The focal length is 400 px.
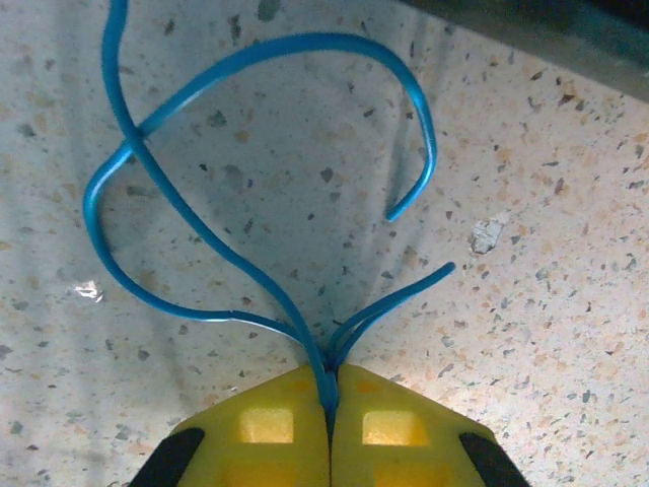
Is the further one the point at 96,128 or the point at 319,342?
the point at 319,342

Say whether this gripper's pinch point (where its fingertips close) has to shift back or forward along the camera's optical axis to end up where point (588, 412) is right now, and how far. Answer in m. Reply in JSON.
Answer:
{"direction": "forward", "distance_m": 0.030}

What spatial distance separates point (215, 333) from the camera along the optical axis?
3.20 inches

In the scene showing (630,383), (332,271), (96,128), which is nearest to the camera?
(96,128)

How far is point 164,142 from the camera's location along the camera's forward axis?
0.215 ft

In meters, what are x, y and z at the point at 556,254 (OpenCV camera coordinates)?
(0.056, 0.003, 0.095)

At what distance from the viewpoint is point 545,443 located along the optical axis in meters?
0.12

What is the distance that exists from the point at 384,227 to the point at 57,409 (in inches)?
3.00

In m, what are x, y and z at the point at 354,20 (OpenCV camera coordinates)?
(0.005, -0.037, 0.065)

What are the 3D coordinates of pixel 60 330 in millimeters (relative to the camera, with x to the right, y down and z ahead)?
(-49, 16, 73)

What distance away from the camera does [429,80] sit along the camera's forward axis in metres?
0.07

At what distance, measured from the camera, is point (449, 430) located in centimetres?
6.3

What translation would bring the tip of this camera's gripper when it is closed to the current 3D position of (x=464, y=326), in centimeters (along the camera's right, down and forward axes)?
(3.3, -1.4, 0.4)

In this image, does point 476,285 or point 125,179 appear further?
point 476,285

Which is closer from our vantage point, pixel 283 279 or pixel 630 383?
pixel 283 279

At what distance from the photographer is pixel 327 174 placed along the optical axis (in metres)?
0.07

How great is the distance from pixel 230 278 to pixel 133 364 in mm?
27

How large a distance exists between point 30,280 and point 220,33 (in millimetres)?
53

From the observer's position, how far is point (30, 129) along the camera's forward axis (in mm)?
60

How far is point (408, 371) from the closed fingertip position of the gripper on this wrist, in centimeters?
2.0

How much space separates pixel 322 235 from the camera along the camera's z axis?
7.9 cm

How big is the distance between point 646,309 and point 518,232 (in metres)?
0.06

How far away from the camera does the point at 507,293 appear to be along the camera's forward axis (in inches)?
3.79

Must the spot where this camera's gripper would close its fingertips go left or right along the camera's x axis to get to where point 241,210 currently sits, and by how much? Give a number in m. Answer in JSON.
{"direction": "left", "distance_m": 0.017}

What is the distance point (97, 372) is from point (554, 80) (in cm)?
10.8

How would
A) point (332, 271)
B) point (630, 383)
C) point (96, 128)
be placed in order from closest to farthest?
1. point (96, 128)
2. point (332, 271)
3. point (630, 383)
